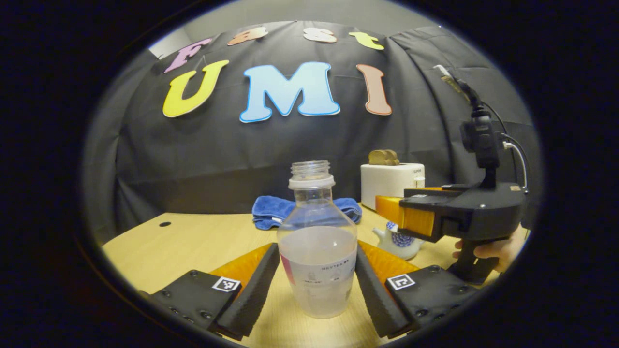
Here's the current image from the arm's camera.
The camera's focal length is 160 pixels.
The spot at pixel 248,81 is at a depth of 46.6 centimeters.
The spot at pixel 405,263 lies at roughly 8.1 centimeters from the camera.
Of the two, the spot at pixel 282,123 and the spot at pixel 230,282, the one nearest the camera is the spot at pixel 230,282.
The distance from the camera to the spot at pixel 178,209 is 49.8 centimeters.
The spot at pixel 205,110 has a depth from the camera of 46.0 centimeters.
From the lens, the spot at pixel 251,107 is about 48.2 centimeters away.
